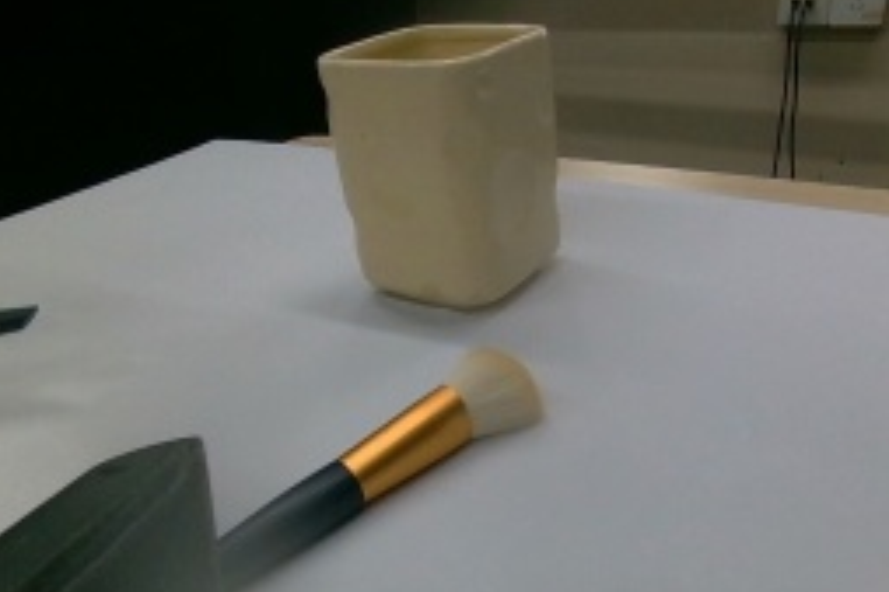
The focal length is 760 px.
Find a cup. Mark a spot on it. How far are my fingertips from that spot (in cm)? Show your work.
Where the fingertips would meet: at (573, 470), depth ≈ 11.2 cm
Cup: at (439, 92), depth ≈ 28.9 cm
Forward = object depth - fingertip depth = 28.9 - 11.2 = 17.7 cm
Right of the fingertips ≈ -3.7 cm
Down from the fingertips ≈ -13.1 cm
Total distance = sqrt(forward^2 + right^2 + down^2) = sqrt(17.7^2 + (-3.7)^2 + (-13.1)^2) = 22.3 cm
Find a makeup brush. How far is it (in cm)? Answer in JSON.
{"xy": [481, 404], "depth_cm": 26.3}
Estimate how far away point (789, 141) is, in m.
1.436
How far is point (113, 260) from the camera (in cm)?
45.3
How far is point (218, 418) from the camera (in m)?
0.303
